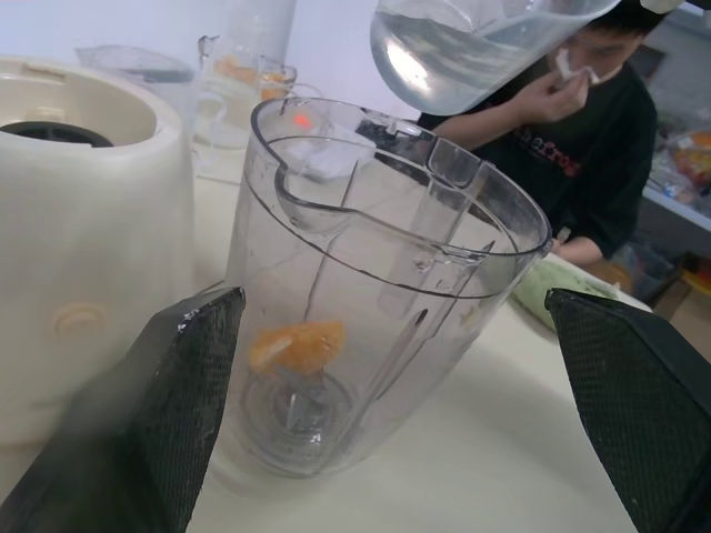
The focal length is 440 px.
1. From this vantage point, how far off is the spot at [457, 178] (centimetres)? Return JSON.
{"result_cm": 22.3}
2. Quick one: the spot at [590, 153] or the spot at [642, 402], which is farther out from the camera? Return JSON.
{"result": "spot at [590, 153]"}
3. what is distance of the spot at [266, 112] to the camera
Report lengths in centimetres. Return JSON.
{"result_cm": 17.5}
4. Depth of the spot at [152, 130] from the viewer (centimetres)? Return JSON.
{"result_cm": 21.0}
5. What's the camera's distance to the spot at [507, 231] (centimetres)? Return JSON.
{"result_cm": 19.6}
